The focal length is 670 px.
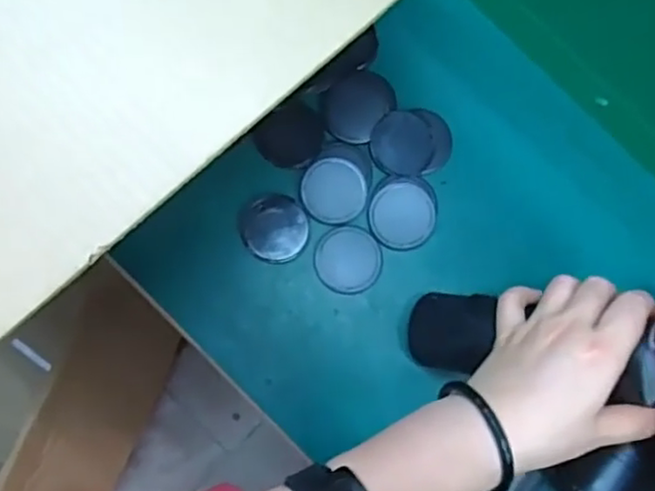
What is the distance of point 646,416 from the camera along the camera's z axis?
363mm

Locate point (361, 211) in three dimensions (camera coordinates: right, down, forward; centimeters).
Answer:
(2.6, -2.7, 51.9)

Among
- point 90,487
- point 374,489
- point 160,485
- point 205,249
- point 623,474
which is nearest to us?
point 374,489

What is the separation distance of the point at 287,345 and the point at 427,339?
4.23 inches

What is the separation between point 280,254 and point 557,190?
228 millimetres

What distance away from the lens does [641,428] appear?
14.16 inches

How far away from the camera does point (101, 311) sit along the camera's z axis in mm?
857

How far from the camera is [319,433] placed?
0.50 metres

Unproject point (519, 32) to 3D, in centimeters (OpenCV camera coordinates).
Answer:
(15.7, -17.4, 54.5)

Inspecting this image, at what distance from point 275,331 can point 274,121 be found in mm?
160

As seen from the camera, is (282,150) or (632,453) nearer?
(632,453)

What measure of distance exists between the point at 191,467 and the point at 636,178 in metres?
0.94

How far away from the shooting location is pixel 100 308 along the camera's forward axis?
0.85 metres

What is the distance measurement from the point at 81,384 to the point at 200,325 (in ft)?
1.44

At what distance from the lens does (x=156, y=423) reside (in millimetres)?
1196

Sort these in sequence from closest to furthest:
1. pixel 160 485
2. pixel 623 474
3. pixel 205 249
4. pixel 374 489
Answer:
pixel 374 489, pixel 623 474, pixel 205 249, pixel 160 485

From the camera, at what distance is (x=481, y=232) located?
1.730ft

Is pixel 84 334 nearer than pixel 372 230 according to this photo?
No

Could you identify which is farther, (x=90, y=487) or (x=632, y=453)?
(x=90, y=487)

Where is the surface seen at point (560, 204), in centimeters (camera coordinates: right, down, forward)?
(18.8, -3.3, 53.7)

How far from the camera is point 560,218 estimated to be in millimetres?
538

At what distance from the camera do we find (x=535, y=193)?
1.756 ft

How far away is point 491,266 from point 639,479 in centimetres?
18.4
